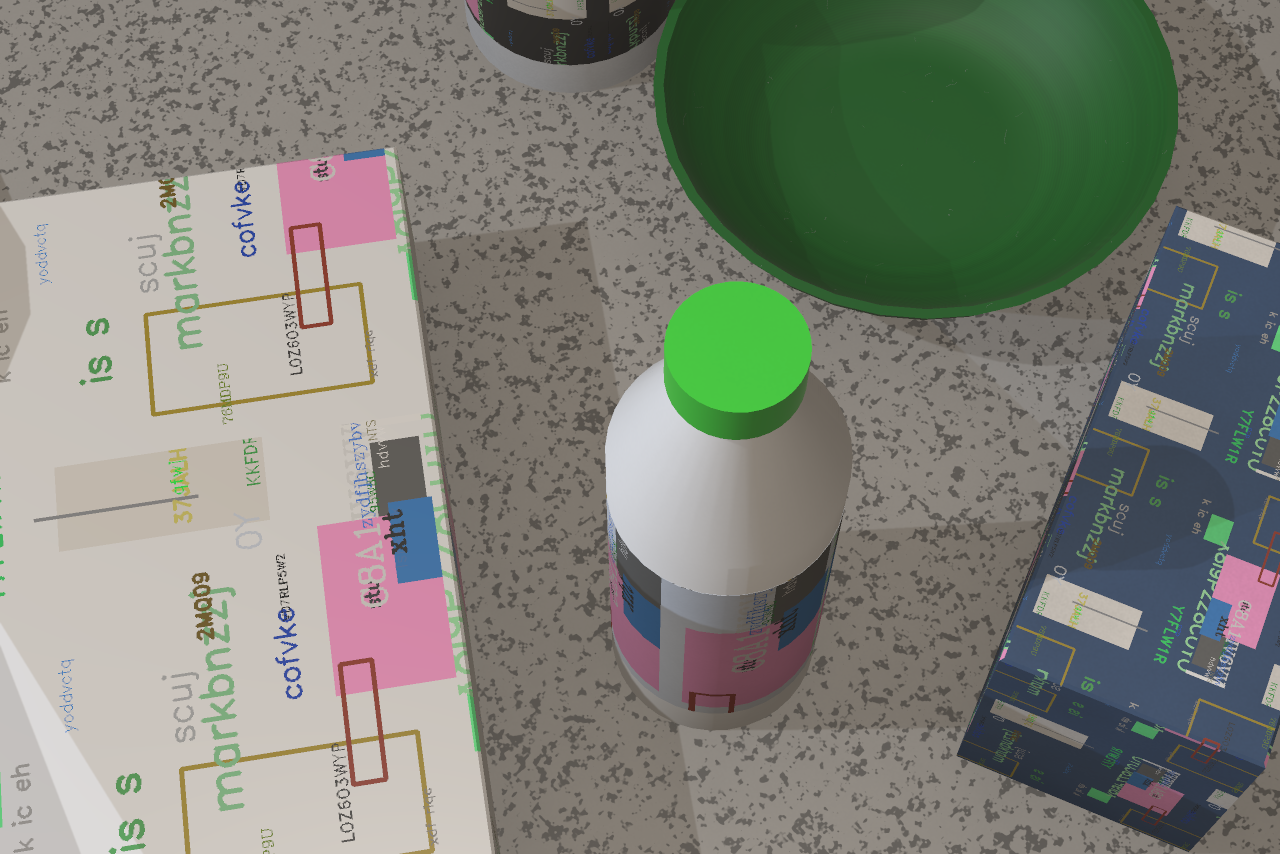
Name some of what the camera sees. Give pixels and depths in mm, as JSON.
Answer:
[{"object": "bowl", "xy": [918, 141], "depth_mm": 659}]

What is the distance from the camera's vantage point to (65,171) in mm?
659

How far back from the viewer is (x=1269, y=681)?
1.664 ft

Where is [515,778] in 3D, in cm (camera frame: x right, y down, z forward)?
(-3.3, 9.4, 57.9)

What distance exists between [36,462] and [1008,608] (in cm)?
26.3

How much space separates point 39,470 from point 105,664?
57mm

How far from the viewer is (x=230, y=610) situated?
0.542 metres

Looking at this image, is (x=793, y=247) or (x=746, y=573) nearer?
(x=746, y=573)

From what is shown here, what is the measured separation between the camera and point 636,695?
58.8 centimetres

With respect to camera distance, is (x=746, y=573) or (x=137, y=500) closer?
(x=746, y=573)

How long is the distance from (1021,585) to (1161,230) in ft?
0.407

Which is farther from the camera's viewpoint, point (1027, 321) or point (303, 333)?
point (1027, 321)

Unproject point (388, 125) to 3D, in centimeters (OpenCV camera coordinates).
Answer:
(-7.7, -9.2, 66.6)

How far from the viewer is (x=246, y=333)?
1.887ft

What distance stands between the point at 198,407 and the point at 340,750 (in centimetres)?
10.1

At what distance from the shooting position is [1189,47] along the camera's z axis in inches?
26.69

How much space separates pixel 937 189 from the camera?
0.651 m

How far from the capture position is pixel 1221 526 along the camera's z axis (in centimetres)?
52.4
